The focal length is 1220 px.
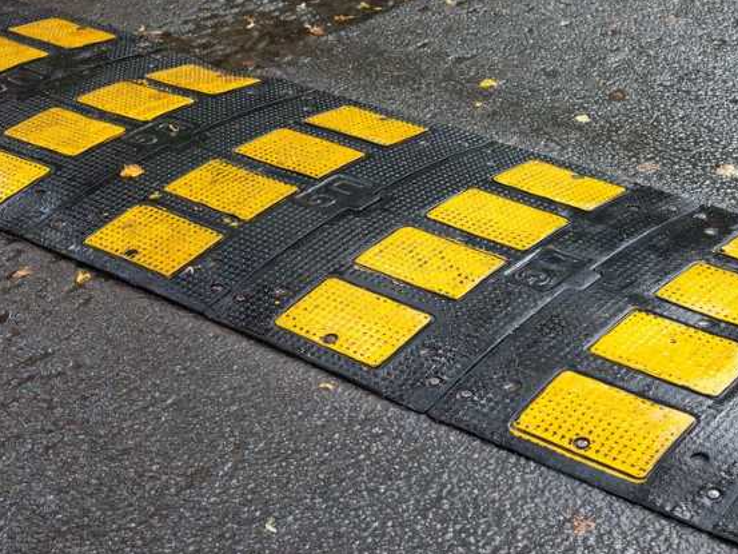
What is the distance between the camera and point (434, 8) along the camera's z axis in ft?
22.0

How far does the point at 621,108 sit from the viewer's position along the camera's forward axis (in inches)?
216

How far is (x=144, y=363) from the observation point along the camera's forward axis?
3886 millimetres

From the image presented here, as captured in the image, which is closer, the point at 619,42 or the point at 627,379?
the point at 627,379

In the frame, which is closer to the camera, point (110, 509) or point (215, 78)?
point (110, 509)

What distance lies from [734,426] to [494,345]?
2.52 feet

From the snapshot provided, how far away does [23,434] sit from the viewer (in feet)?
11.7

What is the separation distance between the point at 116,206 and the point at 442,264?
1.33 meters

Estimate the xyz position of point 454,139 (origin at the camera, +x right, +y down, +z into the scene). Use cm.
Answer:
(36, -58, 516)

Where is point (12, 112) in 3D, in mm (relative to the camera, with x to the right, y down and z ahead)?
(-1603, -739, 5457)

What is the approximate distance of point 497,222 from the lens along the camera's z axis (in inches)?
175

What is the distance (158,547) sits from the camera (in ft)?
10.3

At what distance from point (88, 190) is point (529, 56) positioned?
2.39 m

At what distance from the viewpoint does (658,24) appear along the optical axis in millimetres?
6336

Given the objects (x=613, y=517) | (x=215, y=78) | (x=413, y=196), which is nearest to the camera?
(x=613, y=517)

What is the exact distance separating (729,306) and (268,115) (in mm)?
2289

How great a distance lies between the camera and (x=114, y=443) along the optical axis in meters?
3.53

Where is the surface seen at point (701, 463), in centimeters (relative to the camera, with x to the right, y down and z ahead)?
(91, 51, 336)

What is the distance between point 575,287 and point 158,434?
1.46m

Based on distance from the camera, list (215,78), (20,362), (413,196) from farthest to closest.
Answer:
1. (215,78)
2. (413,196)
3. (20,362)

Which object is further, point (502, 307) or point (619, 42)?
point (619, 42)

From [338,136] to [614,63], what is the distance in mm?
1589

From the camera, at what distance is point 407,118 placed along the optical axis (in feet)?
17.7
